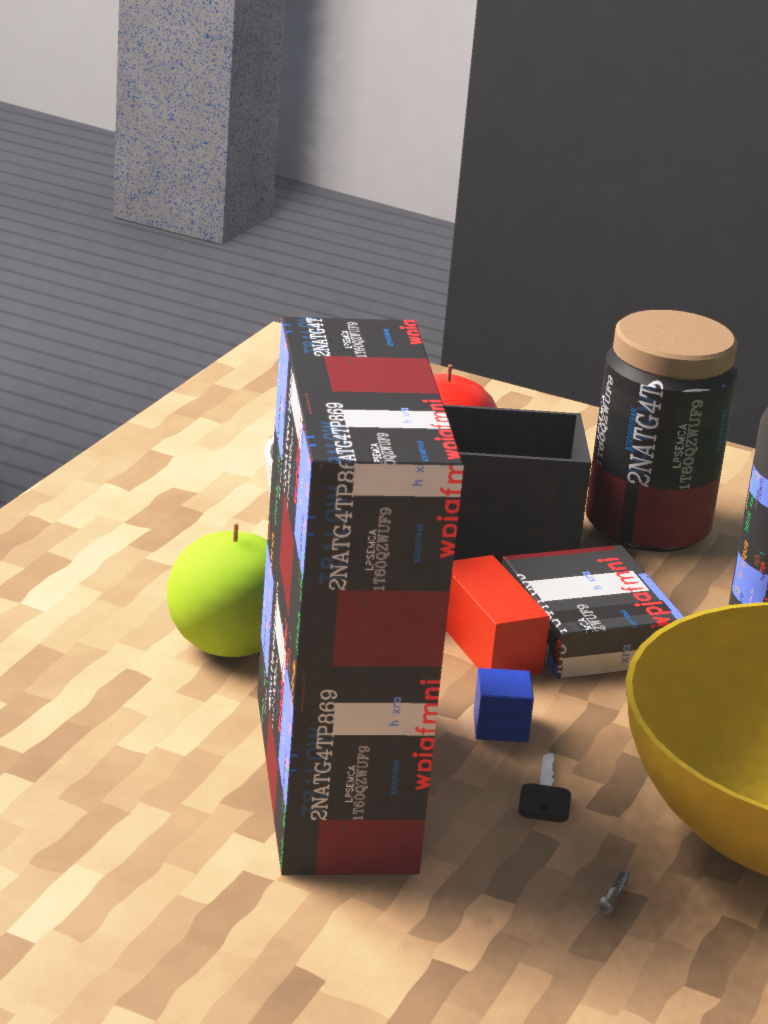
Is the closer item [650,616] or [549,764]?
[549,764]

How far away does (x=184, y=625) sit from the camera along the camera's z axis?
1.18m

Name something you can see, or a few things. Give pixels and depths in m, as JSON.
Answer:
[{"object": "key", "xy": [545, 797], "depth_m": 1.108}]

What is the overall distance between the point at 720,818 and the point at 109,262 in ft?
9.27

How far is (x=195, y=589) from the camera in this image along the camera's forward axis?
1174mm

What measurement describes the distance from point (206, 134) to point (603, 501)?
252.2 centimetres

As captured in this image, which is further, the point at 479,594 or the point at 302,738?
the point at 479,594

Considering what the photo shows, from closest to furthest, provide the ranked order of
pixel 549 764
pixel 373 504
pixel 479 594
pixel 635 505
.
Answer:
1. pixel 373 504
2. pixel 549 764
3. pixel 479 594
4. pixel 635 505

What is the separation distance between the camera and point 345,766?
101.8cm

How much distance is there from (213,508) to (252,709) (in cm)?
21.8

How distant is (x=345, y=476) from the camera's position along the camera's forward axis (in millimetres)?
950

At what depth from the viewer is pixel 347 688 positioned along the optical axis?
999 mm

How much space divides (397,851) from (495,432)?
36.9 cm

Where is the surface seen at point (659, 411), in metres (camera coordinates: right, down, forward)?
(0.156, -0.057, 1.303)

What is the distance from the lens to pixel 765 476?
118.5cm

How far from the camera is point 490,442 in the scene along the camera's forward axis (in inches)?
53.15

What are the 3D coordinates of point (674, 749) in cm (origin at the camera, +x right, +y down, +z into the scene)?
(14.2, 11.6, 112.2)

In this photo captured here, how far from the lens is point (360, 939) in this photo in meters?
1.01
